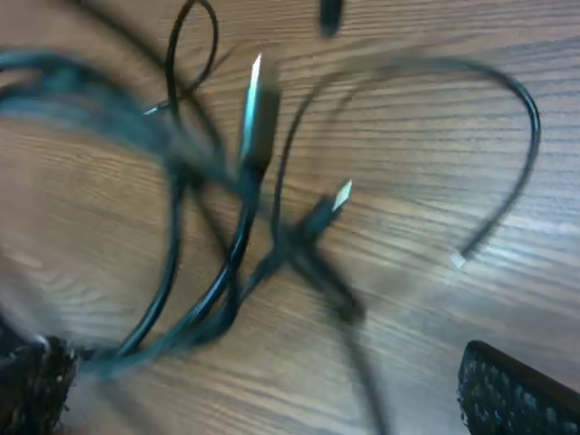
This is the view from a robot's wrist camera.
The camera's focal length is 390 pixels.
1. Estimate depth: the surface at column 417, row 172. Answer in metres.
0.283
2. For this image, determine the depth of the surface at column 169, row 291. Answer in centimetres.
38.4
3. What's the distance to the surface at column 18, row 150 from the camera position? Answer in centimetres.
56.2
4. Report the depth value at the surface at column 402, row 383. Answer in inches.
10.7
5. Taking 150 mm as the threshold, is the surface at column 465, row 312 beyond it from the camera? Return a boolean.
True
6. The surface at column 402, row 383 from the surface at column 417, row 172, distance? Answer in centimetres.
14.7
